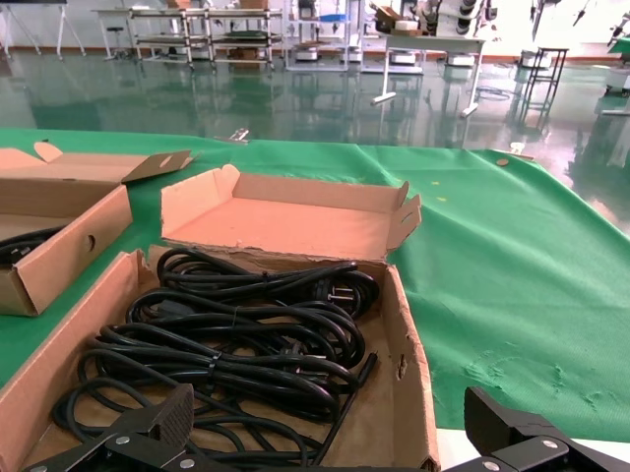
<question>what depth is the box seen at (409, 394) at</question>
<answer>230 mm</answer>
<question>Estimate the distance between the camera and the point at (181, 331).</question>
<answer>301 mm</answer>
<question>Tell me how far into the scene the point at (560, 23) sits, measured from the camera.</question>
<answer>3528 mm</answer>
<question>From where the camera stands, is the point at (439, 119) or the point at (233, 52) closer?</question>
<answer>the point at (439, 119)</answer>
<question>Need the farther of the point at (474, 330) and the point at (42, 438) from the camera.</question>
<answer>the point at (474, 330)</answer>
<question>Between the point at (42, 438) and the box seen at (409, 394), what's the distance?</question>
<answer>236 mm</answer>
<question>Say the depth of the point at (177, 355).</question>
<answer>266 mm</answer>
